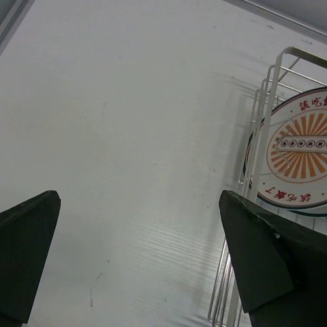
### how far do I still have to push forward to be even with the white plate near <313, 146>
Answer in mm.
approximately 154 mm

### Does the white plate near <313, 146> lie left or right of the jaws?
right

